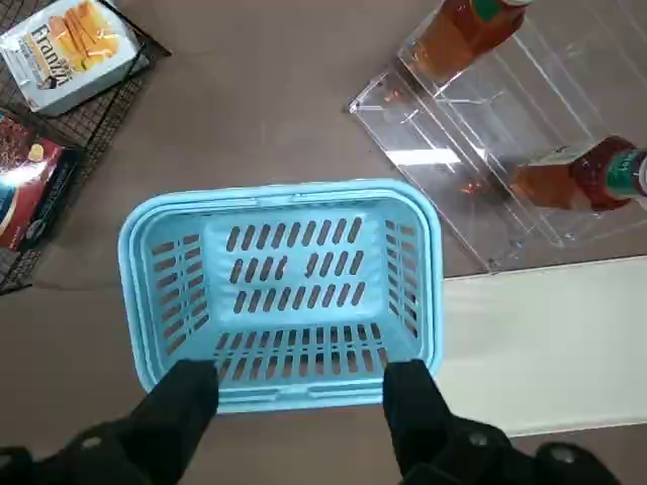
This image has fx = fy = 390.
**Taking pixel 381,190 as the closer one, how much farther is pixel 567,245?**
0.190 m

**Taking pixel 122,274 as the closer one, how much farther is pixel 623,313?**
0.197 m

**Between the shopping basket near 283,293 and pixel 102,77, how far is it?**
0.370 m

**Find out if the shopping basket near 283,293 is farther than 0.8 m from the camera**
No

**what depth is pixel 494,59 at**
0.531 m

